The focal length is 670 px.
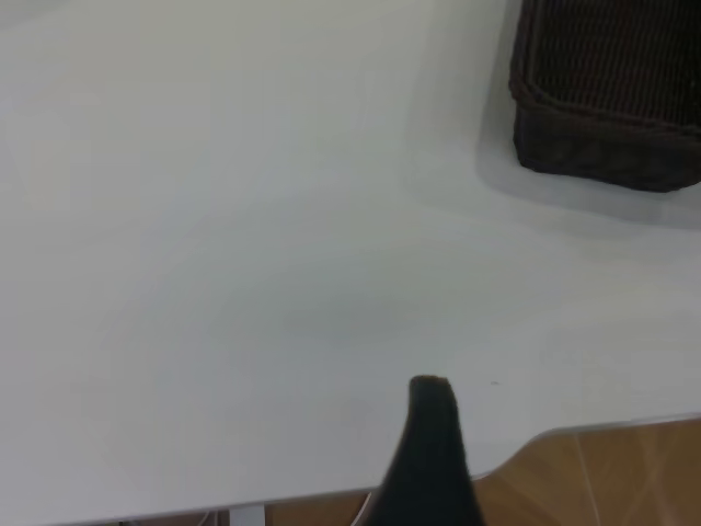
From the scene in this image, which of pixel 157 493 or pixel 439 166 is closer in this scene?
pixel 157 493

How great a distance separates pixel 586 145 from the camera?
487 millimetres

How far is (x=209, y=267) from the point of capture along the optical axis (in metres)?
0.526

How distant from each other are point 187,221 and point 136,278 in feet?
0.200

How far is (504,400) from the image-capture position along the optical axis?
476 mm

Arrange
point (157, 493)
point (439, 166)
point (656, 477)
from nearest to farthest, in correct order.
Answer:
point (157, 493) → point (439, 166) → point (656, 477)

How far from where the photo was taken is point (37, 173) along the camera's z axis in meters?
0.567

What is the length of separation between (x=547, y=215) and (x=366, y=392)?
20.6cm

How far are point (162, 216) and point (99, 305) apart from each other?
87 mm

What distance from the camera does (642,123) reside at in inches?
17.81

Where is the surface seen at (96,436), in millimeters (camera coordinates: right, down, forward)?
(-181, 115, 470)

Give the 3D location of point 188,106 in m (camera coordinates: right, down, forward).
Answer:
(-0.149, -0.145, 0.595)

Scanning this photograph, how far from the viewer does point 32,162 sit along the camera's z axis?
0.572 m

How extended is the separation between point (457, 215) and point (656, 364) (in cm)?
18.4

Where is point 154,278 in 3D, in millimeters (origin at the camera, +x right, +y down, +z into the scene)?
(-157, 6, 522)

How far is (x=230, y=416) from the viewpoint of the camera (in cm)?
47.4

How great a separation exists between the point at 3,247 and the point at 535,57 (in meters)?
0.434

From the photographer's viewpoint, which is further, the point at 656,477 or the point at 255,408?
the point at 656,477

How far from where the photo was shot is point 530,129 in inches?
19.58

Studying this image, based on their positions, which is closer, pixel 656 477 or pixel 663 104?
pixel 663 104

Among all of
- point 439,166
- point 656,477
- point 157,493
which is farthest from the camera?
point 656,477

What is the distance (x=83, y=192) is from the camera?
558mm

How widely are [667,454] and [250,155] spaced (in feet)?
3.424
